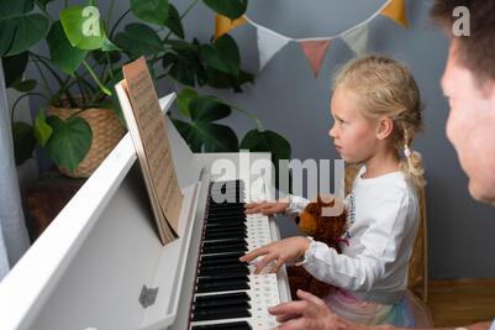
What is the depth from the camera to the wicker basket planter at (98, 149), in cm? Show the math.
Edges: (48, 114), (116, 114)
True size parallel to the image plane ≈ 24.5 cm
Apparent size = 116 - 48 = 68 px
Focal length ≈ 600 px
Distance = focal length · true size / apparent size = 600 · 24.5 / 68 = 216.2 cm
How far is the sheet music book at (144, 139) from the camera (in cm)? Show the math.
Edges: (126, 63), (178, 237)
True size parallel to the image plane ≈ 37.2 cm
Apparent size = √((178 - 126)² + (237 - 63)²) = 182 px
Distance = focal length · true size / apparent size = 600 · 37.2 / 182 = 122.6 cm
